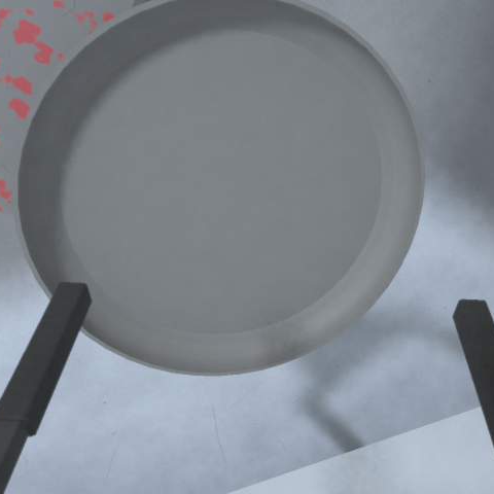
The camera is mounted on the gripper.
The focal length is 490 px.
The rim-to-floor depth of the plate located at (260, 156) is 1.5 cm.
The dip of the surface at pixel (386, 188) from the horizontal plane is 27°.
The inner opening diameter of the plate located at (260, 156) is 16.6 cm.
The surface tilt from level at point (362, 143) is 0°.
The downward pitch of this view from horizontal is 62°.
